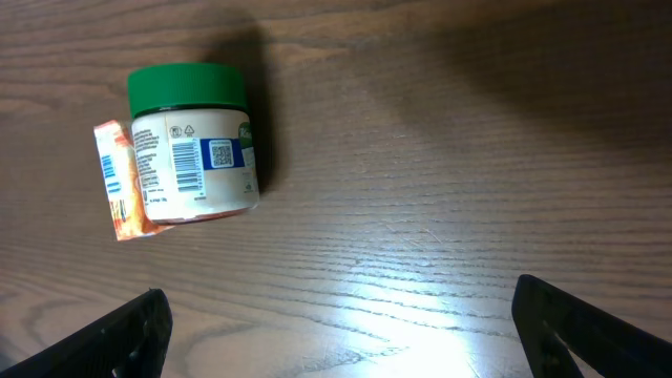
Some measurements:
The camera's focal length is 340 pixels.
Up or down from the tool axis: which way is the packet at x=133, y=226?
down
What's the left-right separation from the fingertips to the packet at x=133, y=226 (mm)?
left 125 mm
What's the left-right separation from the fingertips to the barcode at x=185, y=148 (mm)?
left 77 mm
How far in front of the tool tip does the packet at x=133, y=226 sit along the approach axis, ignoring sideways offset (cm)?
10.9 cm
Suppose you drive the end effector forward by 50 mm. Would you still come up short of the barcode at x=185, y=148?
yes
